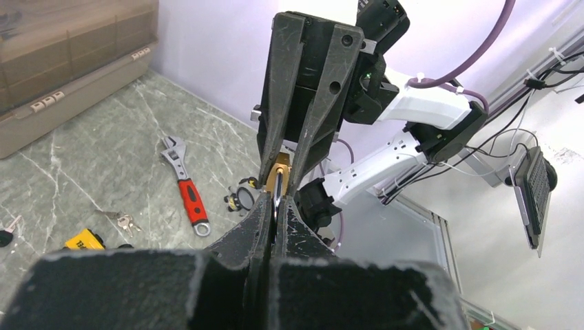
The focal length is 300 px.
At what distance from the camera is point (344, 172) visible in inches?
23.24

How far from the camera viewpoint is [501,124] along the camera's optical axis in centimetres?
73.0

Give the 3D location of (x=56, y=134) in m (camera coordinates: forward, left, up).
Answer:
(0.567, 0.454, 0.063)

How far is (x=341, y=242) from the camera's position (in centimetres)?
74.4

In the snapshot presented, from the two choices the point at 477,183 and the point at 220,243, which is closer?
the point at 220,243

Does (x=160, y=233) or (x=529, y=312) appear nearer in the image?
(x=160, y=233)

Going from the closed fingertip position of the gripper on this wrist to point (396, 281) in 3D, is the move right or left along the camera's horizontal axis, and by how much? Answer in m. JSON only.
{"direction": "right", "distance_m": 0.018}

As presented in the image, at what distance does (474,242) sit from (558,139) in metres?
0.550

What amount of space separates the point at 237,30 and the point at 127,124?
0.344 meters

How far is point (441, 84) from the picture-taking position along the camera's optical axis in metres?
0.442

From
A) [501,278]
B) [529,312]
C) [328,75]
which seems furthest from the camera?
[529,312]

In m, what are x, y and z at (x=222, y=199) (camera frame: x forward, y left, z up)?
(0.658, 0.153, -0.071)

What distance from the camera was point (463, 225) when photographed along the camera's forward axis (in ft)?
3.731

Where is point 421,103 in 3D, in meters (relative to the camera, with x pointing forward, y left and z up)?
(0.411, -0.180, 0.088)

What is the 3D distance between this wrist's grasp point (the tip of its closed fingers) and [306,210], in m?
0.471

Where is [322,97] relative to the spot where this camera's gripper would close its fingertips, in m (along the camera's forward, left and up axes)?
(0.055, -0.028, 0.065)

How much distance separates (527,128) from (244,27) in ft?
2.589

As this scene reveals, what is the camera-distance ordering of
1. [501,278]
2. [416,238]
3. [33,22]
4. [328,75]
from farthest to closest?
[501,278] > [416,238] > [33,22] > [328,75]

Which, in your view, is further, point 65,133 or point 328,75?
point 65,133

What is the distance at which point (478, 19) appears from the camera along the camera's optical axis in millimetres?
601

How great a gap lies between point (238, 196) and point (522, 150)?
70.0cm

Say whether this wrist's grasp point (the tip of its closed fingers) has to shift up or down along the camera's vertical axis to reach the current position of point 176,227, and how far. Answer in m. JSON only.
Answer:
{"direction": "down", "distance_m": 0.098}

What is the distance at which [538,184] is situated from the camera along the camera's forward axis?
652 millimetres

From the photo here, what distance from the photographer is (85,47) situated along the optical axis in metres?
0.521

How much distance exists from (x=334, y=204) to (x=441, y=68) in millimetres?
405

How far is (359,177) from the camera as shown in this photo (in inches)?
22.50

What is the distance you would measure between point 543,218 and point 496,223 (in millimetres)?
591
